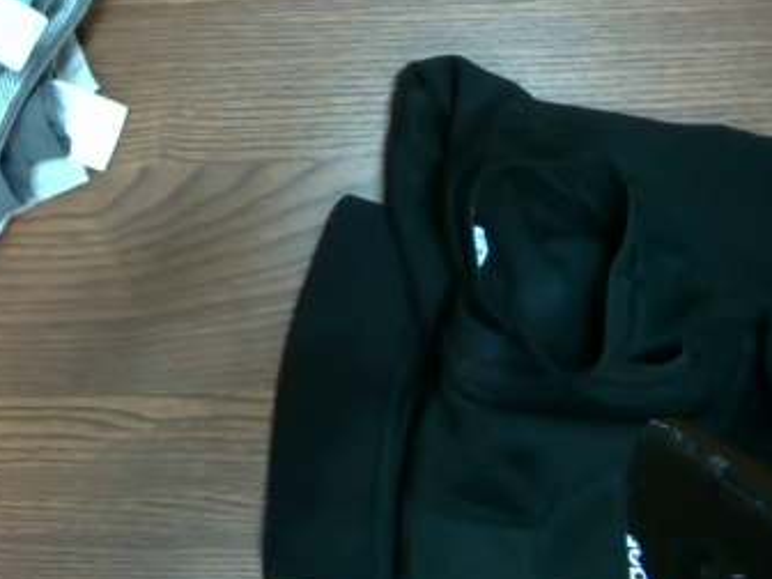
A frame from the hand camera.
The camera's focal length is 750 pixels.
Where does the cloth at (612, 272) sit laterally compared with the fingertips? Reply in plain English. The arm's lateral step to align the jaws with the cloth at (612, 272) is 15.7 cm to the right.
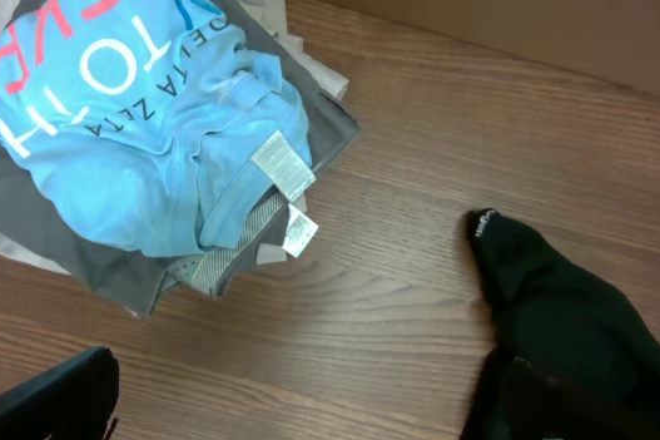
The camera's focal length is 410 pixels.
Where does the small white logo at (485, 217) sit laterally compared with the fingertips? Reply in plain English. The arm's lateral step to align the jaws with the small white logo at (485, 217) is 15.4 cm to the right.
